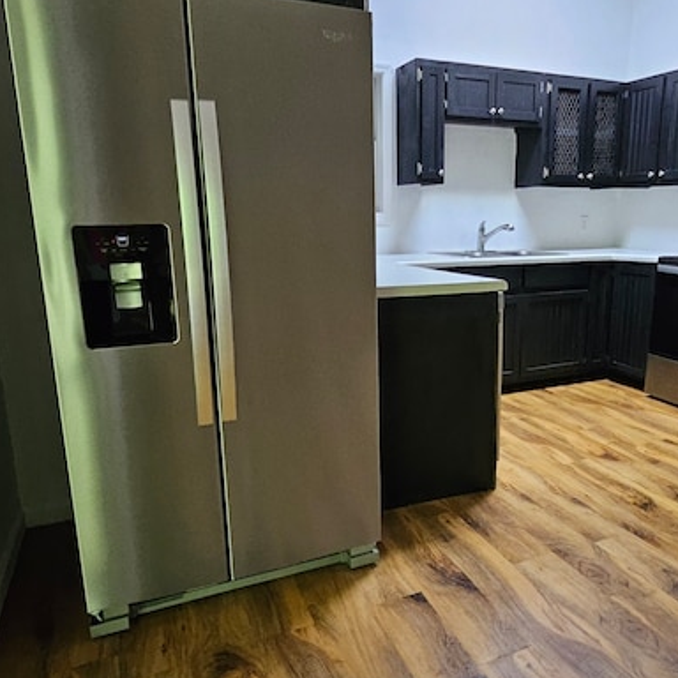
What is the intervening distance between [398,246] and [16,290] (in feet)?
8.17

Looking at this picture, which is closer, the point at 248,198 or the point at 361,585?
the point at 248,198

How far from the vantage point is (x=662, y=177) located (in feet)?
12.5

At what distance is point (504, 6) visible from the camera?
404cm

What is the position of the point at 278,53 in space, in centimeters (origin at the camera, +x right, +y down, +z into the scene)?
(-16, -77, 161)

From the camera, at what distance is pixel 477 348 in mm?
2327

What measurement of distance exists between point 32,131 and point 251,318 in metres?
0.69

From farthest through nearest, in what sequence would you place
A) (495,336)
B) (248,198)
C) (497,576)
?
(495,336) → (497,576) → (248,198)

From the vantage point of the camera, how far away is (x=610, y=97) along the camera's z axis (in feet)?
13.6

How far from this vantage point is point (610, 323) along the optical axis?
3996 mm

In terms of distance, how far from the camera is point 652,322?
11.8 ft

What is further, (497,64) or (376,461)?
(497,64)

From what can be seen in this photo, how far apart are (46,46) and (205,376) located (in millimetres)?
890

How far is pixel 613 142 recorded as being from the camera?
13.9 ft

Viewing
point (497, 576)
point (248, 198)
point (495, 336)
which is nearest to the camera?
point (248, 198)

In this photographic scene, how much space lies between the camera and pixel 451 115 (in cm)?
379

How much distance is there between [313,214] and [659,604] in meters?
1.62

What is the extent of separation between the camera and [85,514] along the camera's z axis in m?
1.73

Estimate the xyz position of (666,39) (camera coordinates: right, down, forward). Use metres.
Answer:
(2.40, -2.19, 4.02)

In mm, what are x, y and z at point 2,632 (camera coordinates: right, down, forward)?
(-989, 877, 1885)

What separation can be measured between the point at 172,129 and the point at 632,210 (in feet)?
13.5

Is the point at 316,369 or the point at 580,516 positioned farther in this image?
the point at 580,516

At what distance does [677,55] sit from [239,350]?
4.07 meters
